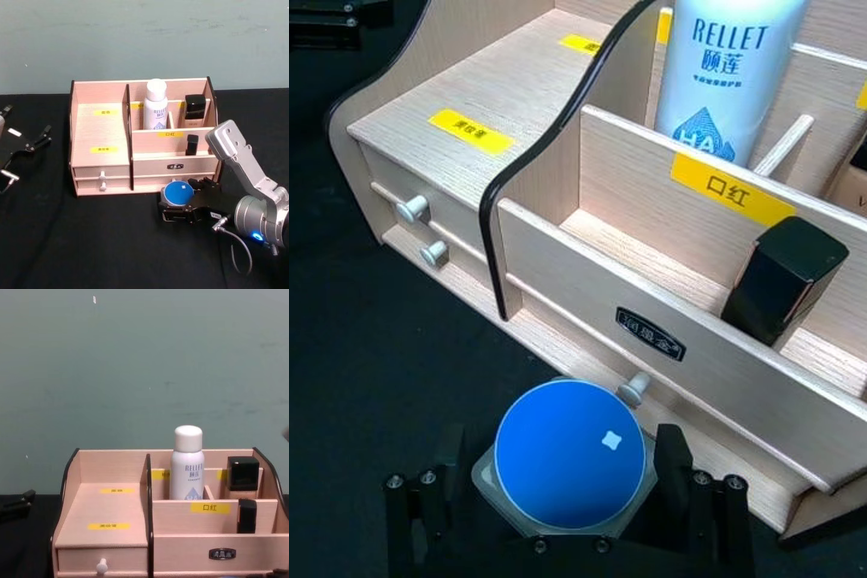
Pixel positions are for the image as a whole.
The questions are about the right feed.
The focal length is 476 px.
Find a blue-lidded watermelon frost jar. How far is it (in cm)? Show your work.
Location: (570, 455)
Opposite edges: (536, 388), (602, 522)
Span in the image = sqrt((602 - 536)^2 + (522 - 388)^2) = 149 px
Real span ≈ 5.3 cm
Distance = focal length * real span / span in the image = 476 * 5.3 / 149 = 16.9 cm
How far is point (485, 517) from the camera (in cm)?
20.6
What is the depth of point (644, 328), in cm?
17.9
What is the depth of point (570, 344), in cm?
24.8
